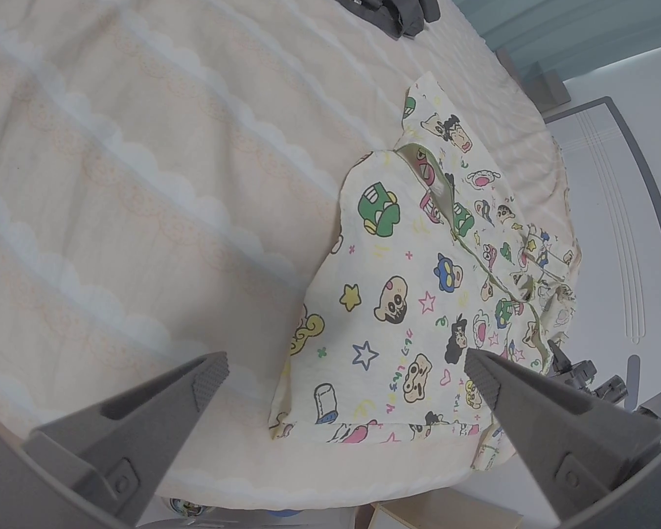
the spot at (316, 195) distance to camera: 18.8 cm
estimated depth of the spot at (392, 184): 23.2 cm
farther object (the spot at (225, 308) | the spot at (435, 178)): The spot at (435, 178)
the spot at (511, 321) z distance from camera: 38.5 cm
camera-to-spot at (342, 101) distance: 21.0 cm
